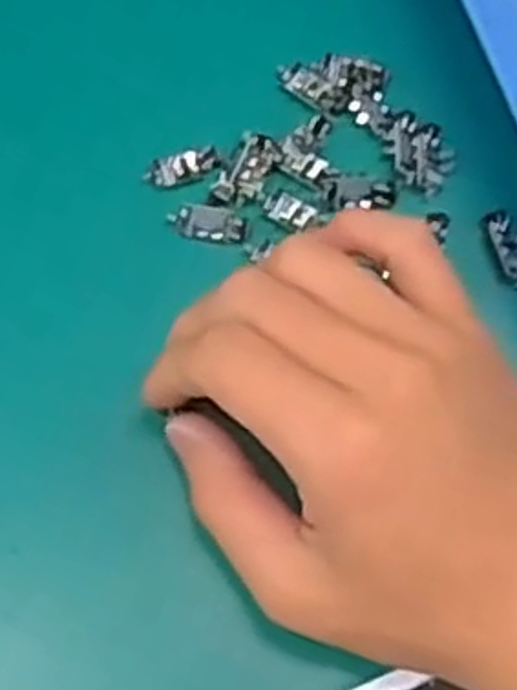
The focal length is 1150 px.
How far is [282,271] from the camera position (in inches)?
12.32

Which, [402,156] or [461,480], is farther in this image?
[402,156]

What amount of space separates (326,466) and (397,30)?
0.182 m

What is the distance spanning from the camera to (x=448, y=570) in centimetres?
28.6

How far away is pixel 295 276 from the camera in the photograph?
311mm

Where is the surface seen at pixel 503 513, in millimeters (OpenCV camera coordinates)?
(60, 41, 292)

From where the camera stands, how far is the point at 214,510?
0.325 m

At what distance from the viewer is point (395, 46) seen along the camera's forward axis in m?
0.398

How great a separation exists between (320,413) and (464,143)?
14.0 cm

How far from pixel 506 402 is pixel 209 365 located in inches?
3.16

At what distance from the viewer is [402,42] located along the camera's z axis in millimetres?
398

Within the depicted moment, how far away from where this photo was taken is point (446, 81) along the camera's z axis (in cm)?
39.2

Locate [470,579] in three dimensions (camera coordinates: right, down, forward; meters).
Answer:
(0.051, 0.057, 0.291)

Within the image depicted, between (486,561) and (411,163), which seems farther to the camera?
(411,163)

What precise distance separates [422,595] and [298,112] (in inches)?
7.01

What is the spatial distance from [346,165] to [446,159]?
33 millimetres

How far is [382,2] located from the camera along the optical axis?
403 mm

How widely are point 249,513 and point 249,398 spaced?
38 mm

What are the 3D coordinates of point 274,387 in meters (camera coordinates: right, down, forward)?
(0.004, 0.011, 0.297)

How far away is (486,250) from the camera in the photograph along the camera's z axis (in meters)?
0.379

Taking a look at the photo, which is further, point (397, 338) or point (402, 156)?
point (402, 156)
